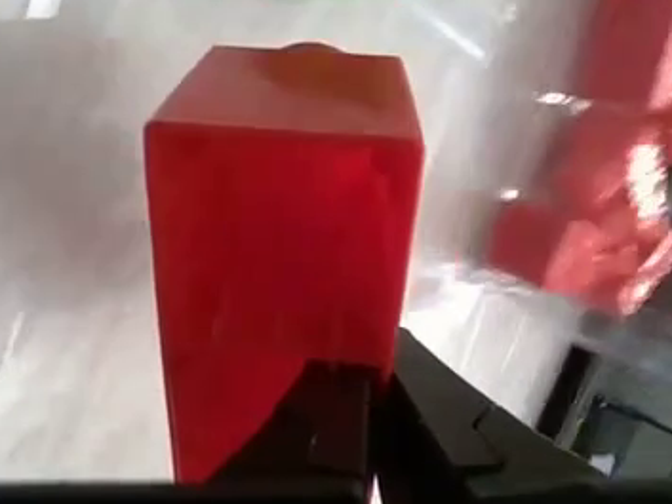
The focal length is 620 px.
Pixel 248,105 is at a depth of 0.090 m.
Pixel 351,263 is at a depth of 0.090 m.
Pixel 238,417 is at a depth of 0.100 m.
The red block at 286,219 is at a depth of 0.088 m.
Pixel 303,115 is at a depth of 0.088 m.
